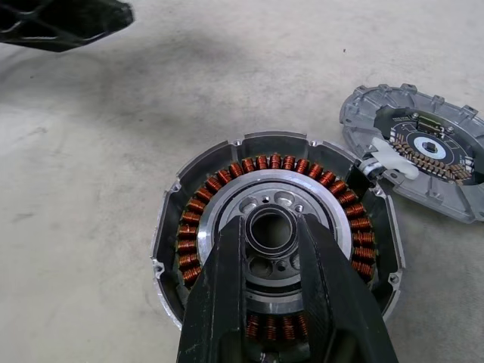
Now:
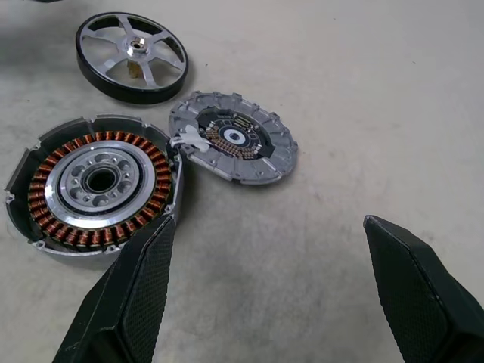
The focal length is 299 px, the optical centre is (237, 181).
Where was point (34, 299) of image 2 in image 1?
out of view
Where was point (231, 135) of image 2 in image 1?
[426, 146]
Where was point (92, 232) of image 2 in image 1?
[281, 318]
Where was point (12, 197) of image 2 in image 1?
[161, 266]
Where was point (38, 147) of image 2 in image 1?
[178, 187]
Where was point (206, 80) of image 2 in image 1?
[351, 71]
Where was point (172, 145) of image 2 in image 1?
[366, 172]
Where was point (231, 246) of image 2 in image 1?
[470, 325]
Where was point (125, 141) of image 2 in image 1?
[288, 168]
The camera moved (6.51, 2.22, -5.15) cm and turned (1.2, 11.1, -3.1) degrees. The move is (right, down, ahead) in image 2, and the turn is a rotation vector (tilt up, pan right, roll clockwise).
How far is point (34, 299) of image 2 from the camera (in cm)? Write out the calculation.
In image 1: out of view, so can't triangulate
Depth by eye: about 14.6 cm
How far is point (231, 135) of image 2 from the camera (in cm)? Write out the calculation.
In image 1: (426, 146)
Lens distortion: small
Without the rotation = (426, 146) rotated by (-1.2, -11.1, 3.1) degrees = (354, 163)
Shift in x = 354 - 231 = 123 px
Pixels from centre = 354 - 237 = 117 px
Depth = (focal length * move right - pixels from centre * move ahead) / shift = (299 * 6.51 - 117 * (-5.15)) / 123 = (1946.49 - (-602.55)) / 123 = 2549.04 / 123 = 20.7 cm
